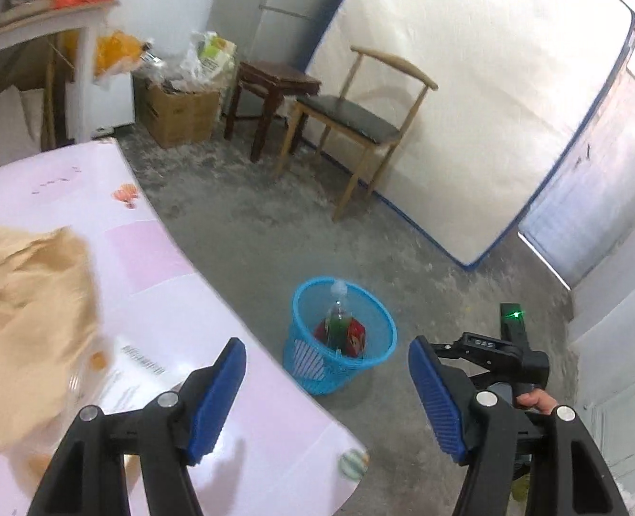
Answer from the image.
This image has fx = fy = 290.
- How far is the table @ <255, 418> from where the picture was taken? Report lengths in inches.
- 8 inches
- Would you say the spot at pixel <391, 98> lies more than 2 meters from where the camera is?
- no
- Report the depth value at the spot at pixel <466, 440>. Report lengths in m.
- 0.06 meters
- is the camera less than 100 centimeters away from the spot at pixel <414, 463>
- yes
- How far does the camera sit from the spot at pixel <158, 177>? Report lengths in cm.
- 106 centimeters
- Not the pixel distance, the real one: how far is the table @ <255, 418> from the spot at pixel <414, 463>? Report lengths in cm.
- 67 centimeters
